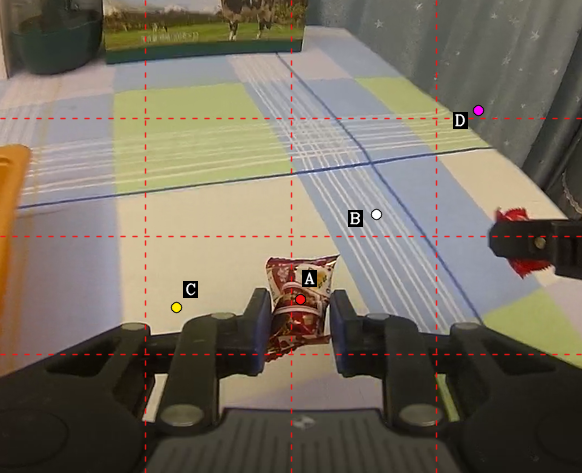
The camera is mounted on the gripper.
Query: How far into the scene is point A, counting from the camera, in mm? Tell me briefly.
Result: The distance between the lens and point A is 155 mm.
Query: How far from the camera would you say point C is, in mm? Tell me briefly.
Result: Point C sits 235 mm from the camera.
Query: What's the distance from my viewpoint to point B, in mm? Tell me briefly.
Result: The z-distance from the camera to point B is 314 mm.
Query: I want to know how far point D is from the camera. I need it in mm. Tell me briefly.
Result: The camera is separated from point D by 1043 mm.
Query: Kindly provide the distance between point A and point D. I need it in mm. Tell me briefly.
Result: The direct distance between point A and point D works out to 1103 mm.
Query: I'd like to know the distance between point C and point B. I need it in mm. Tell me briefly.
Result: The 3D distance between point C and point B comes to 168 mm.
